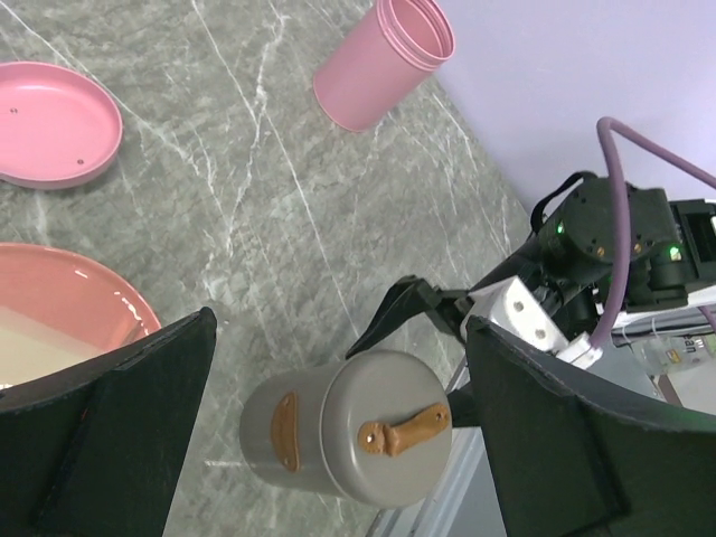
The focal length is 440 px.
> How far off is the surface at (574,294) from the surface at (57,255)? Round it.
39cm
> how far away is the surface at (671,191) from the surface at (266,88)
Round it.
67cm
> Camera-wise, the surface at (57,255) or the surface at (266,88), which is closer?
the surface at (57,255)
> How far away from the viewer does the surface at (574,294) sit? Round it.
32cm
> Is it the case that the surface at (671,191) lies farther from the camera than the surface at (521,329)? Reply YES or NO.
YES
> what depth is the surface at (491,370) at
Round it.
12cm
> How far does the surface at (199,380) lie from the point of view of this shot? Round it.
14cm
